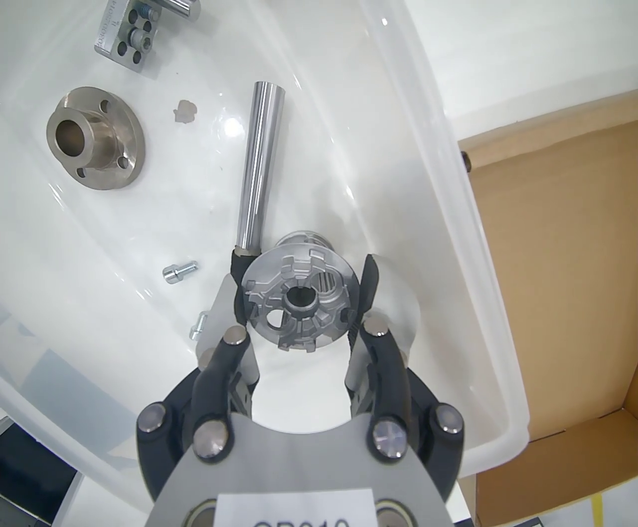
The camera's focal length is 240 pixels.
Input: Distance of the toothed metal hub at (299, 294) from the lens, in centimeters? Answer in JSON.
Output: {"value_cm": 11.3}
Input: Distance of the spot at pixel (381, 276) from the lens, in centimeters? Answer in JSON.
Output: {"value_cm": 10.3}
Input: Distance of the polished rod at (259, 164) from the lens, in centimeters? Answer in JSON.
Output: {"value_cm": 13.8}
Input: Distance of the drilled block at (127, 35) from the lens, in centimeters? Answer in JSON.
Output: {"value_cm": 10.7}
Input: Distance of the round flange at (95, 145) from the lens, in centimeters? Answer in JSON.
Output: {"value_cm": 12.4}
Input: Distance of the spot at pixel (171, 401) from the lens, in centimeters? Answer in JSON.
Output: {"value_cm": 7.6}
